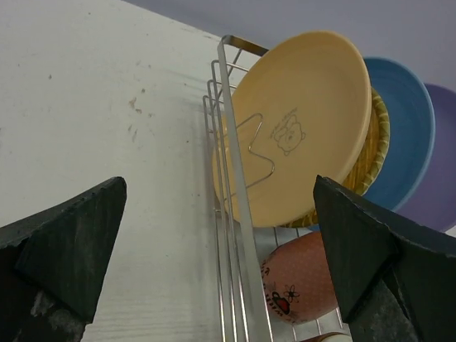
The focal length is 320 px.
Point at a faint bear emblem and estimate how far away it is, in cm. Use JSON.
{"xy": [289, 137], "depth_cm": 31.6}
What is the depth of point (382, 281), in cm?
8.5
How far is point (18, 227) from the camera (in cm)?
8.9
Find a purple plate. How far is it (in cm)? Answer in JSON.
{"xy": [450, 189], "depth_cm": 33.7}
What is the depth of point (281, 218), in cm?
26.0
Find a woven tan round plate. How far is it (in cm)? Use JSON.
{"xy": [364, 172], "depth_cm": 27.8}
